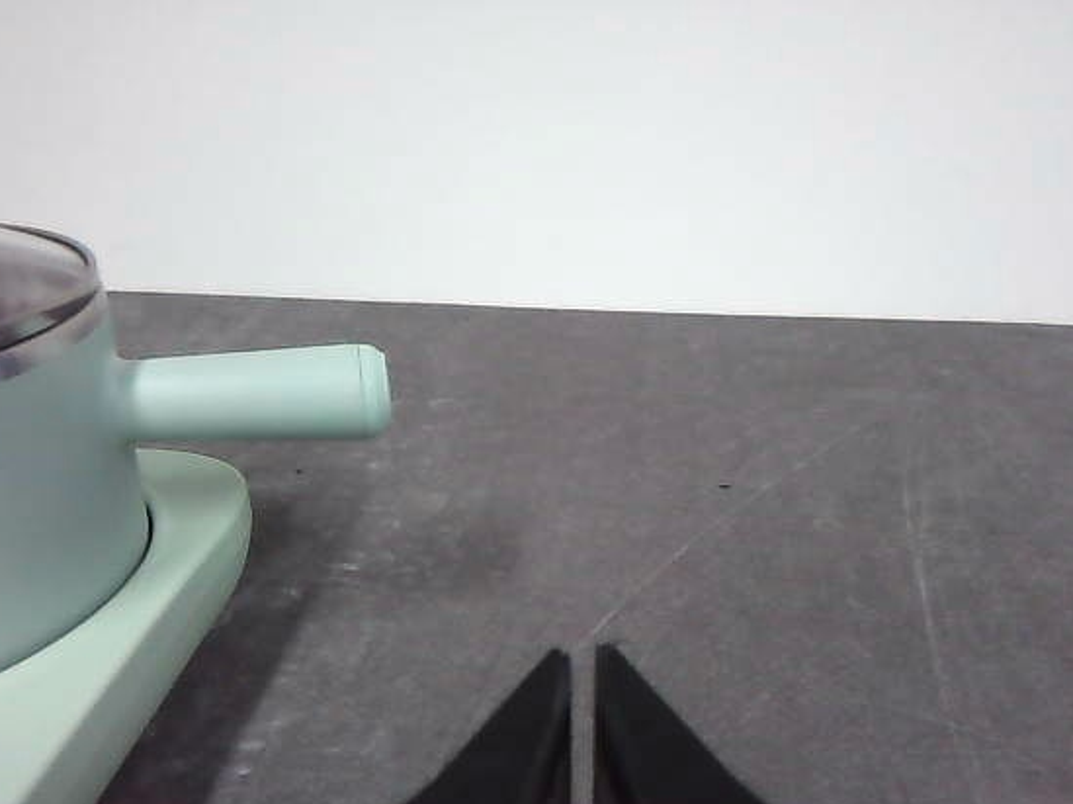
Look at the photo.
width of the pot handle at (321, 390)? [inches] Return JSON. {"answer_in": 1.1}
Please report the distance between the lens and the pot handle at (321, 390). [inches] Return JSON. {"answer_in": 11.0}
